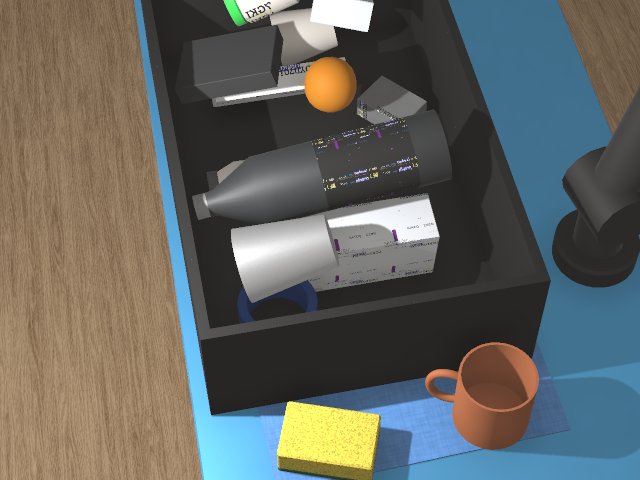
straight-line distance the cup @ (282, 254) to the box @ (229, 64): 0.3 metres
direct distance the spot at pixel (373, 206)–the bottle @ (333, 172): 0.1 metres
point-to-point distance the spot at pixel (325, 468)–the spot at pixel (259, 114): 0.6 metres
